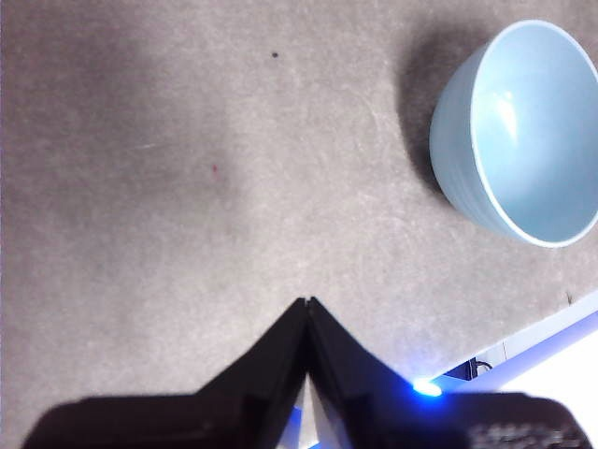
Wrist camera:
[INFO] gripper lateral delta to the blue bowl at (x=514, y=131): right 13.7 cm
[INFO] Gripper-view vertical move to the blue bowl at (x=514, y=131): up
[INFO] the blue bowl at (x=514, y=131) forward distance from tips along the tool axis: 17.0 cm
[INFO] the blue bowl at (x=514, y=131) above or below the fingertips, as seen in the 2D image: above
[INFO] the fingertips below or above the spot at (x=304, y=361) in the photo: above
